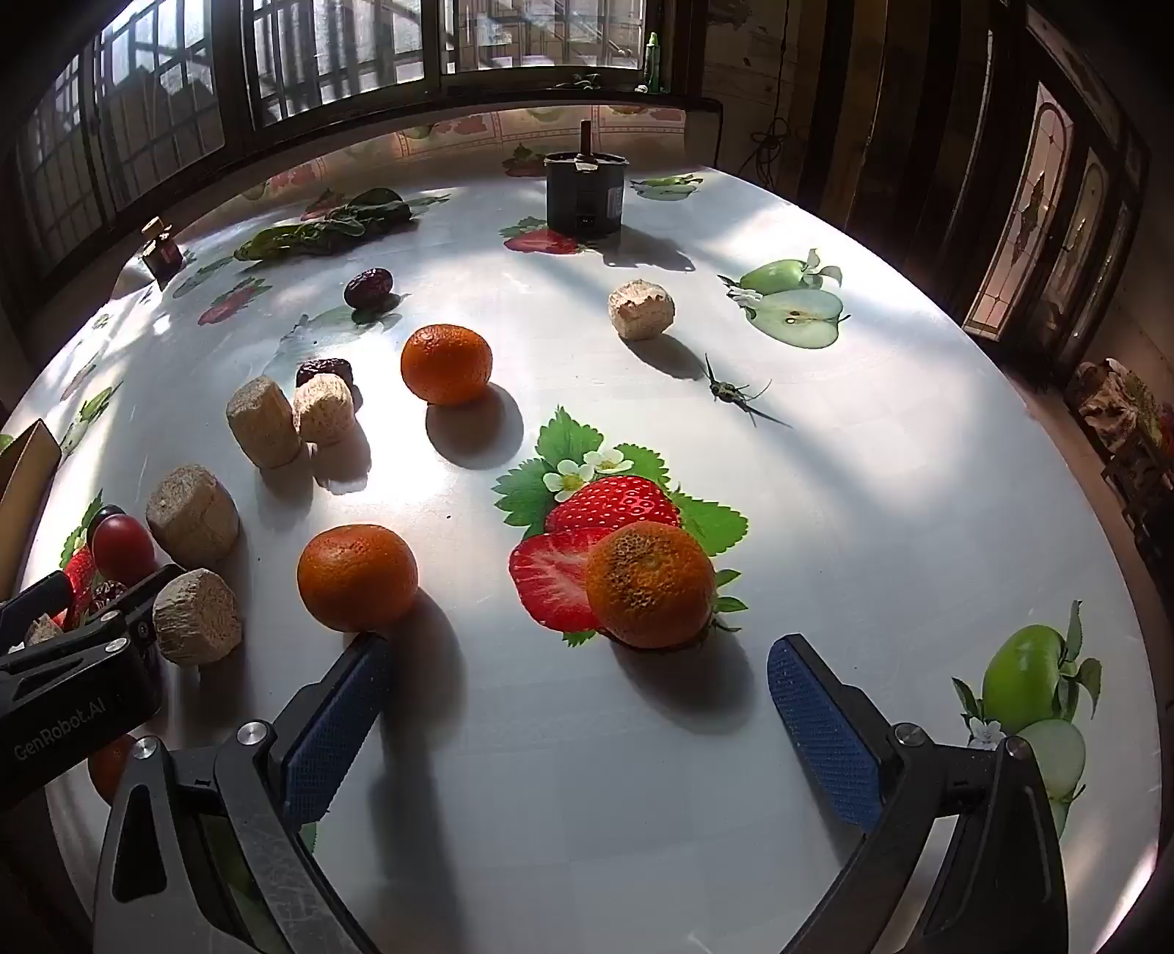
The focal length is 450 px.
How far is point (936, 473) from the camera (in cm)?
14.2
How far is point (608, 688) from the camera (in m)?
0.108
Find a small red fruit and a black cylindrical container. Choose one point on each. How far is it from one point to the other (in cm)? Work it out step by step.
Small red fruit: at (617, 501), depth ≈ 14.2 cm
Black cylindrical container: at (585, 183), depth ≈ 25.3 cm
Gap in the image plane ≈ 22.2 cm
Depth gap = 25.3 - 14.2 = 11.1 cm
Distance = sqrt(gap in the image plane^2 + depth gap^2) = sqrt(22.2^2 + 11.1^2) = 24.8 cm
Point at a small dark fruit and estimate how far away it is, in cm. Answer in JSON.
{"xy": [368, 289], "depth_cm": 21.6}
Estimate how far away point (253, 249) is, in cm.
29.1
